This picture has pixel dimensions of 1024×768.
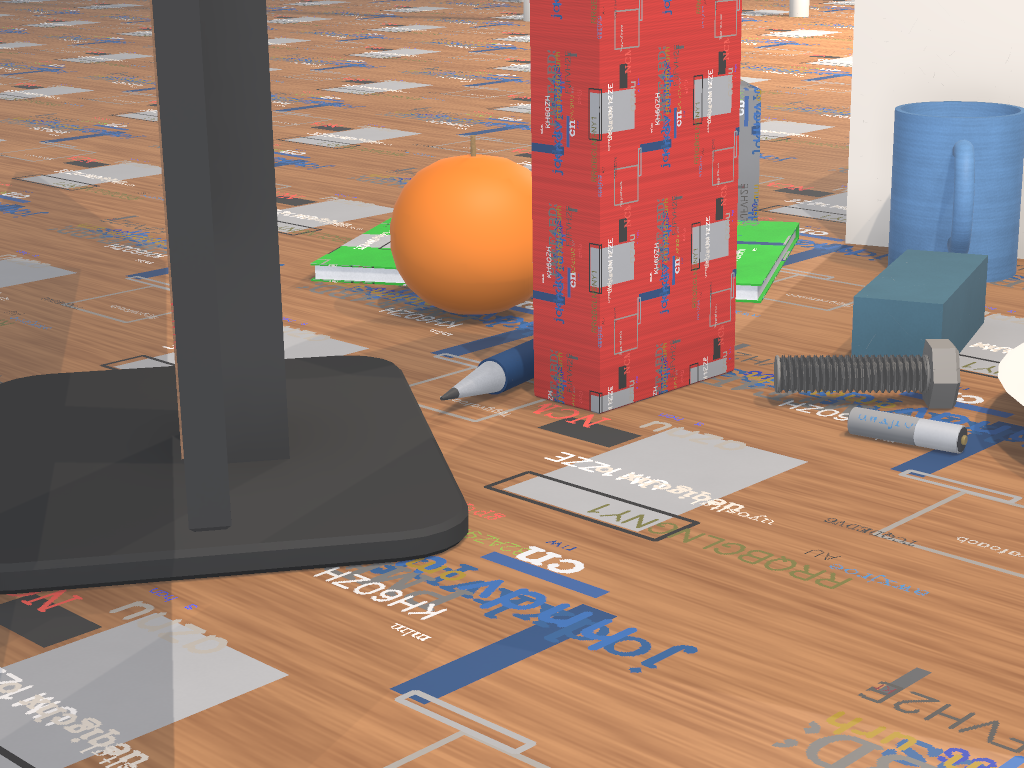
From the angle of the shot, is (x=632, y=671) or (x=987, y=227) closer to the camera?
(x=632, y=671)

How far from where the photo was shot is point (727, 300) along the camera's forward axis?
753 millimetres

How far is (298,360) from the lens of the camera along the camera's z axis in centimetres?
75.6

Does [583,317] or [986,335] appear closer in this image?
[583,317]

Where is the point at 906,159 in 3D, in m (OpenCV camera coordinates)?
(0.204, -0.116, 0.920)

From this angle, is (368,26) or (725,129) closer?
(725,129)

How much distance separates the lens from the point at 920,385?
0.709 metres

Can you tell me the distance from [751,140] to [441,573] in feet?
1.902

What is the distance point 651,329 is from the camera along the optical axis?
0.721 m

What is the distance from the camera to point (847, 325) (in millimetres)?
840

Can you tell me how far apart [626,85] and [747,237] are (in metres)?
0.324

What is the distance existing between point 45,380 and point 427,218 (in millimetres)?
198

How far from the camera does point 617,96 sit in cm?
68.0

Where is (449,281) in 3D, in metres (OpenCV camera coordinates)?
(-0.029, -0.048, 0.836)

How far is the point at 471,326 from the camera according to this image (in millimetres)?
848

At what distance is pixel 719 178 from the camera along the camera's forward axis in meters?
0.734

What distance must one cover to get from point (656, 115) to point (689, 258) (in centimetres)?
6.5
